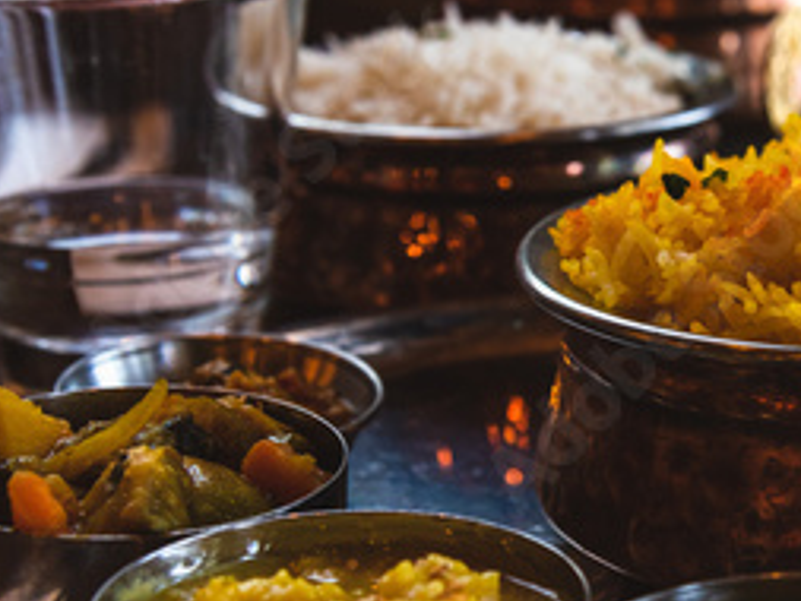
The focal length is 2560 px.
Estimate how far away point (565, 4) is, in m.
0.825
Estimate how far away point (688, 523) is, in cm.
48.8
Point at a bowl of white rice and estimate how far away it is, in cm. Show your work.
Location: (466, 150)
Endpoints: (280, 229), (713, 61)
Apparent size = √((713 − 280)² + (229 − 61)²) = 464 px
Physical size ≈ 12.3 cm
Depth = focal length × physical size ÷ apparent size = 2560 × 12.3 ÷ 464 = 67.9 cm
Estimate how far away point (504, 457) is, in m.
0.588
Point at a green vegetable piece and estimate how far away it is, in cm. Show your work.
Location: (232, 428)
Endpoints: (172, 409), (308, 450)
Apparent size = √((308 − 172)² + (450 − 409)²) = 142 px
Physical size ≈ 2.8 cm
Depth = focal length × physical size ÷ apparent size = 2560 × 2.8 ÷ 142 = 50.5 cm
